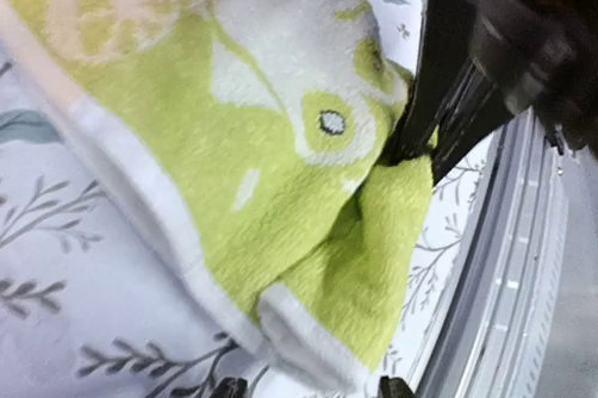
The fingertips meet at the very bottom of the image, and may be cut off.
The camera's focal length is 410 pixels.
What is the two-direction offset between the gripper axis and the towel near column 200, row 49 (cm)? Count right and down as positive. (-3.1, -7.7)
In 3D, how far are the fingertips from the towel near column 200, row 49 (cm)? 9.7
